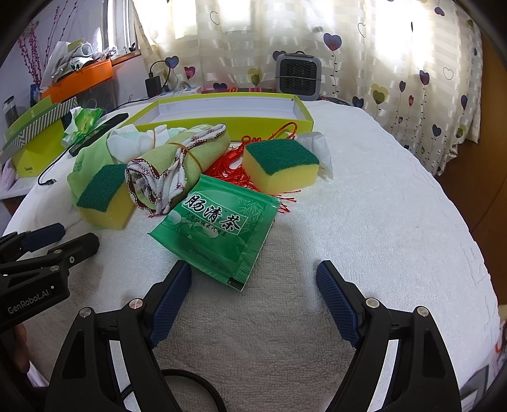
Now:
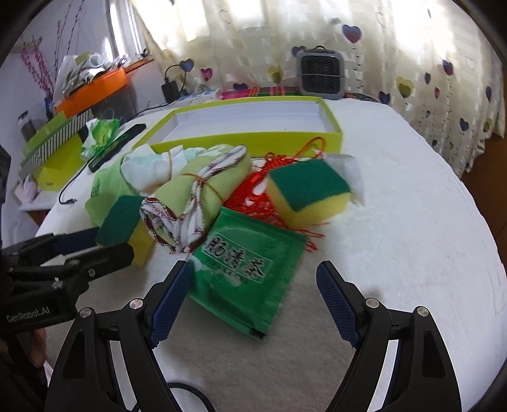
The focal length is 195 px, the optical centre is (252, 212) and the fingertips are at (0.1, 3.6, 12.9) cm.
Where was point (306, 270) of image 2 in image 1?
[281, 229]
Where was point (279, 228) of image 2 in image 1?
[254, 191]
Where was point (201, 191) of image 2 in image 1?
[183, 157]
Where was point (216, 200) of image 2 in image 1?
[197, 168]
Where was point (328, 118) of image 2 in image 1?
[301, 112]
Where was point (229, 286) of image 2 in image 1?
[207, 237]
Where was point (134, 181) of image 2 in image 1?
[118, 154]
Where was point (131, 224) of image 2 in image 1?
[114, 186]
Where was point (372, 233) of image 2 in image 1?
[341, 202]
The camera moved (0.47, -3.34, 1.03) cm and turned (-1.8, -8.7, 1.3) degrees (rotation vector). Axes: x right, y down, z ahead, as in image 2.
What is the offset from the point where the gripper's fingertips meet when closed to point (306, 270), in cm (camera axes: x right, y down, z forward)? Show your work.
In image 1: (281, 229)
Lens distortion: too large to triangulate
Estimated depth ≈ 12.7 cm
Right of the camera ≈ 3.8 cm
Down from the camera ≈ 4.0 cm
From the fingertips = (right, down, depth) - fingertips = (3.8, 4.0, 12.7) - (0.1, 3.6, 12.9) = (3.7, 0.4, -0.2) cm
Between the fingers? maybe
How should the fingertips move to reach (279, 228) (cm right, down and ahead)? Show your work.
In image 1: (254, 191)
Lens distortion: small
Corrected for the turn = (254, 191) rotated by (1.8, 8.7, -1.3) degrees = (283, 184)
Shift in y = 184 - 228 = -44 px
Pixels from centre = 184 - 212 = -28 px
Depth = (focal length * move down - pixels from centre * move ahead) / shift = (195 * (-3.34) - (-28) * 1.03) / (-44) = (-651.3 - (-28.84)) / (-44) = -622.46 / (-44) = 14.1 cm
Right of the camera = (x - centre x) * depth / focal length = (279 - 252) * 14.1 / 195 = 2.0 cm
Down from the camera = (y - centre y) * depth / focal length = (228 - 212) * 14.1 / 195 = 1.2 cm
From the fingertips = (right, down, depth) - fingertips = (2.0, 1.2, 14.1) - (0.1, 3.6, 12.9) = (1.9, -2.4, 1.2) cm
Between the fingers? no
